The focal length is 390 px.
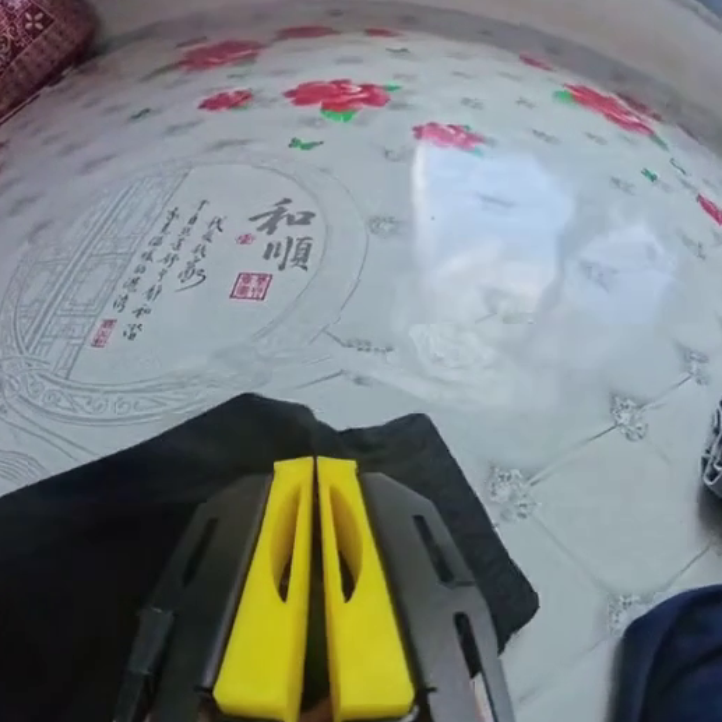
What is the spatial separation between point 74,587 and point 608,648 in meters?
0.33

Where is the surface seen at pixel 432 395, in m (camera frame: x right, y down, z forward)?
(0.047, 0.022, 0.260)

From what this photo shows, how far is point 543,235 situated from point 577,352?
0.14m

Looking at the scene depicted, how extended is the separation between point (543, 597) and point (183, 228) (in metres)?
0.41

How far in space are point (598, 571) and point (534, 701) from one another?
0.09 meters

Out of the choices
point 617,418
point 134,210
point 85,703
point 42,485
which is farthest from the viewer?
point 134,210

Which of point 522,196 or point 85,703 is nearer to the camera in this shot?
point 85,703

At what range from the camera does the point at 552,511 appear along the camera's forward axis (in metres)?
0.22

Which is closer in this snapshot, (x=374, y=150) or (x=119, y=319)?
(x=119, y=319)

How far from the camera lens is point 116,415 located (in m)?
0.24

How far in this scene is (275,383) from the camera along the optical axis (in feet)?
0.85

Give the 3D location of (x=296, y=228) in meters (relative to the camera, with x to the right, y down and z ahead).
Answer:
(-0.054, -0.120, 0.348)

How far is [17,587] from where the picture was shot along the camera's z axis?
150 mm

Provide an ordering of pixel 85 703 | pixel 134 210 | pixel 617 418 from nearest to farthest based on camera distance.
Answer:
pixel 85 703, pixel 617 418, pixel 134 210

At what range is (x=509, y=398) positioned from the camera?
263 millimetres

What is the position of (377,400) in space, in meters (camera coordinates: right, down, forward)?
(0.011, 0.025, 0.255)

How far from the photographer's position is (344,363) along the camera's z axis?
0.884 ft

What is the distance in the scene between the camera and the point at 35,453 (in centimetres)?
21.9

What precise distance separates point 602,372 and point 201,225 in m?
0.36

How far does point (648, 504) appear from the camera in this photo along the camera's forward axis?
22.8 centimetres

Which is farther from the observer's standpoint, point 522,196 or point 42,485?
point 522,196

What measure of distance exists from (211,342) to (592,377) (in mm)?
285

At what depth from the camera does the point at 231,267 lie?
319 mm
